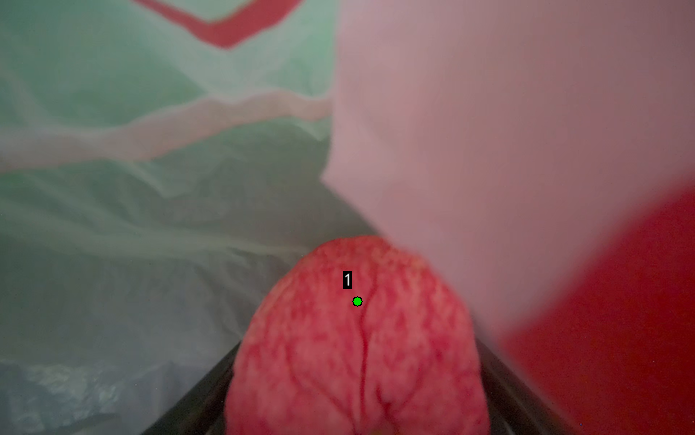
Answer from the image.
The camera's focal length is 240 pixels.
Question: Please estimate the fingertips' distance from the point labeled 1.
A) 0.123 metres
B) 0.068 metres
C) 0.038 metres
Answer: C

